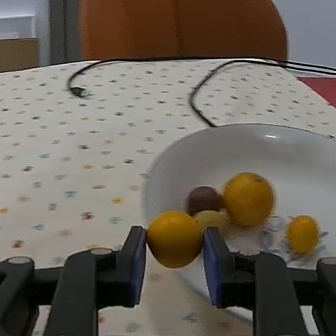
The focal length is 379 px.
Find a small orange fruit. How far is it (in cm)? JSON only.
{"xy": [175, 236], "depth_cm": 14.5}
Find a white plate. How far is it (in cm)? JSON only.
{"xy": [287, 148], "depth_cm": 32.4}
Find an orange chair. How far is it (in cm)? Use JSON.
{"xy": [181, 6], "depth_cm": 71.8}
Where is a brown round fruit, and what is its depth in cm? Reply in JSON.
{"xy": [204, 199], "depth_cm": 25.8}
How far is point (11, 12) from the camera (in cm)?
149.8
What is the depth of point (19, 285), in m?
0.082
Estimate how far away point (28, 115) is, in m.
0.390
